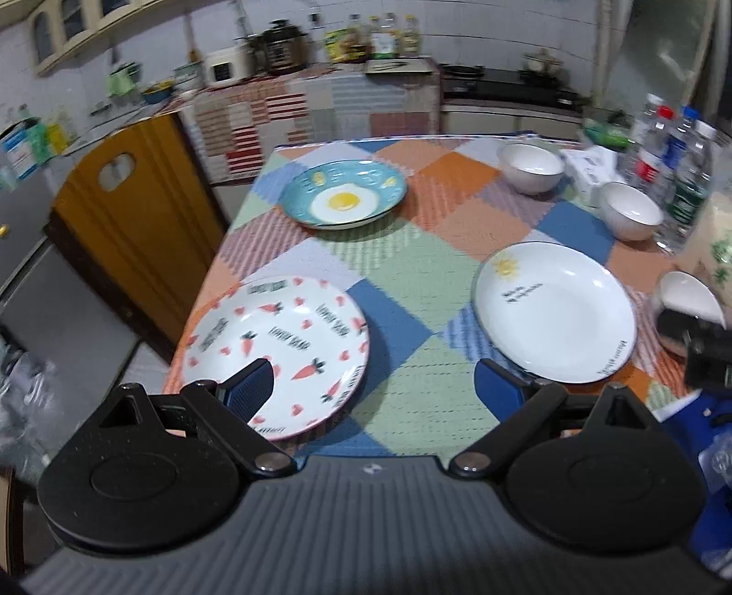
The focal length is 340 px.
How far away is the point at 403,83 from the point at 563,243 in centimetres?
109.4

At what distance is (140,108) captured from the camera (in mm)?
1491

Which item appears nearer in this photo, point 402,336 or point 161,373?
point 402,336

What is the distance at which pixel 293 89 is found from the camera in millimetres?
1241

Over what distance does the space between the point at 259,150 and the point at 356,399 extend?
1420 mm

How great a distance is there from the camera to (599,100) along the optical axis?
1.002 m

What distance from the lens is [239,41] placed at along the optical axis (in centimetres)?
136.8

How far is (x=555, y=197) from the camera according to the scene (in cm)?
52.9

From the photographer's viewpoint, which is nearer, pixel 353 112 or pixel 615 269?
pixel 615 269

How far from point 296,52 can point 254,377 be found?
1695 millimetres

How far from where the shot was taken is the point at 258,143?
55.63 inches

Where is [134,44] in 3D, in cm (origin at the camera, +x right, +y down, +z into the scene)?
(-142.5, -143.7, 128.5)

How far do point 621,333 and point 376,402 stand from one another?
0.284m

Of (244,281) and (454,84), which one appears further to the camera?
(454,84)

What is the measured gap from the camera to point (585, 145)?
60.0cm

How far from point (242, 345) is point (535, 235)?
16.90 inches

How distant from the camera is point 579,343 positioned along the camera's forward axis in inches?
12.88

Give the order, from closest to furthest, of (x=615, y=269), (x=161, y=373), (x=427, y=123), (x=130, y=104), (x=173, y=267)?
(x=615, y=269) → (x=173, y=267) → (x=161, y=373) → (x=427, y=123) → (x=130, y=104)

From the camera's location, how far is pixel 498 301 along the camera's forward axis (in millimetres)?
377

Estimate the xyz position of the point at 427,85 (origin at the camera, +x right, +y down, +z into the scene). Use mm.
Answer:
(234, -812, 1225)

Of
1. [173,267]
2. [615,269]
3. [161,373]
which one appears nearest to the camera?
[615,269]

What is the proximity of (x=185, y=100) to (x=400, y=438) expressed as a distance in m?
1.764

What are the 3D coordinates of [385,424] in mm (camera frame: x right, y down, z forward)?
(14, 132, 299)
